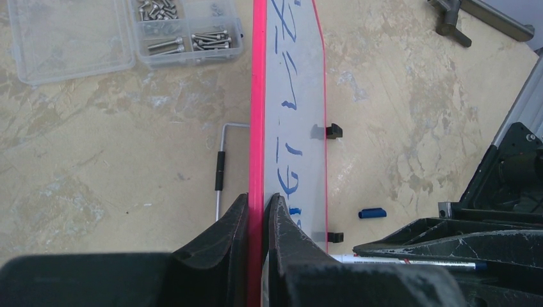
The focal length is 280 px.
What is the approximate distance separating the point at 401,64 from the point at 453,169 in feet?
0.654

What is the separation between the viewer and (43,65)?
0.344m

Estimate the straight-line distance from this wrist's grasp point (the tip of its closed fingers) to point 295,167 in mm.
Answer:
60

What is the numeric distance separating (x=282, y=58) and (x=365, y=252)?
156 mm

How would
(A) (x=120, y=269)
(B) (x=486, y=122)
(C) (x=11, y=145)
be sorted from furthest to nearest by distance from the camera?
(B) (x=486, y=122)
(C) (x=11, y=145)
(A) (x=120, y=269)

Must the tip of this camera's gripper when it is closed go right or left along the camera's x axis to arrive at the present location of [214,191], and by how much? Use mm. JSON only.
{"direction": "left", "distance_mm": 75}

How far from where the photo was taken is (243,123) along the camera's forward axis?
1.281 feet

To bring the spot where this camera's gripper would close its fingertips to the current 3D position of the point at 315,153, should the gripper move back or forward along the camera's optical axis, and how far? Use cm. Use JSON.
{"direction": "forward", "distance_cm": 14.2}

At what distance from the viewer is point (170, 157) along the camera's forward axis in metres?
0.362

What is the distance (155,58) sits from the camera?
0.356 m

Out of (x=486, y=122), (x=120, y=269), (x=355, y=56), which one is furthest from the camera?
(x=486, y=122)

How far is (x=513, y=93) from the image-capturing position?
52.4cm

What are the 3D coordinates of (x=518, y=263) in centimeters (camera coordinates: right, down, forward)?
(14.5, 6.4, 16.2)

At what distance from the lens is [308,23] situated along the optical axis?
0.916 ft

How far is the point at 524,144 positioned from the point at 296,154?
52.3 cm

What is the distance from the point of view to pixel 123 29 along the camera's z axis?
0.370 metres

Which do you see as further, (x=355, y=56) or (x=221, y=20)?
(x=355, y=56)

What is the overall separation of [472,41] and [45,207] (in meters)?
0.714

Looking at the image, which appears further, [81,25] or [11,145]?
[81,25]

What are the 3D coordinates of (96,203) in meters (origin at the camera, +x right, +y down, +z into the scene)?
(-0.221, 0.059, 0.335)

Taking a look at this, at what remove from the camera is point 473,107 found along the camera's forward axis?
19.53 inches

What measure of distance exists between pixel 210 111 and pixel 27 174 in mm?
229

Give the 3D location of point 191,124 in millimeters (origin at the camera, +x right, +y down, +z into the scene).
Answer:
(-115, -43, 374)

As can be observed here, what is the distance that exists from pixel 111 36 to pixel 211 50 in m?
0.134

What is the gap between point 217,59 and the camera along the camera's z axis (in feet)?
1.285

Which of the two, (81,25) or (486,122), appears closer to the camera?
(81,25)

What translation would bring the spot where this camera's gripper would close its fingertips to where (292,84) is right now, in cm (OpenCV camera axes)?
(2.0, -7.7, 5.4)
